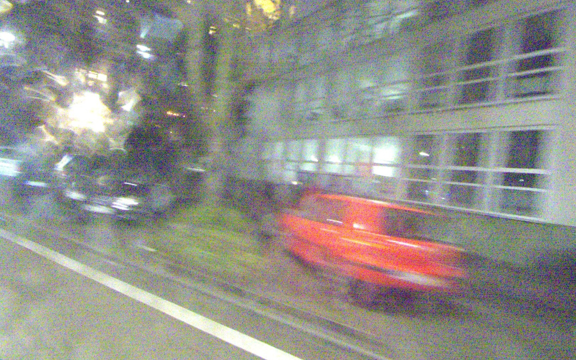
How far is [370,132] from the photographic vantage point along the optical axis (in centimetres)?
1681

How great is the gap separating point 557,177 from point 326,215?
29.1ft

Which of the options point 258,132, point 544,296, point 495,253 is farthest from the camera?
point 258,132

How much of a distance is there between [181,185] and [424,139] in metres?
11.3

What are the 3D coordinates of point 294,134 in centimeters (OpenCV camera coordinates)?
(39, -282, 2210)

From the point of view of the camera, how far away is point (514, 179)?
1814 centimetres

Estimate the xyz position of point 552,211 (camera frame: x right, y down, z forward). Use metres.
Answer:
(7.90, 0.91, 10.59)

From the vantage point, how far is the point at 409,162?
1495 centimetres

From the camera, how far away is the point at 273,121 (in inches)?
1028

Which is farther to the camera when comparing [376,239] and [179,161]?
[179,161]

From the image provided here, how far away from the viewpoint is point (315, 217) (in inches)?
241

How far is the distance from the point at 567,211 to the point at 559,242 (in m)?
0.97

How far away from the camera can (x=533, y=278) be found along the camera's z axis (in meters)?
9.03

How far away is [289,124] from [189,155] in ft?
31.1

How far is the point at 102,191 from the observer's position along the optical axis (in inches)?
286

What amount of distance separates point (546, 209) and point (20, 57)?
2201cm

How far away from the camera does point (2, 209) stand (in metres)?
7.82

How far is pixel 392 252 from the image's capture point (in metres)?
4.57

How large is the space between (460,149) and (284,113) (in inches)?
524

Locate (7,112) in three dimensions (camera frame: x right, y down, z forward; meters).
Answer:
(-13.05, -3.02, 15.40)

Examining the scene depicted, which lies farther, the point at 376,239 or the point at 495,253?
the point at 495,253

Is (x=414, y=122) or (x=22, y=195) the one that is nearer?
(x=22, y=195)

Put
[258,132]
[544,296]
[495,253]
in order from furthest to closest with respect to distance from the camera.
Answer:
1. [258,132]
2. [495,253]
3. [544,296]
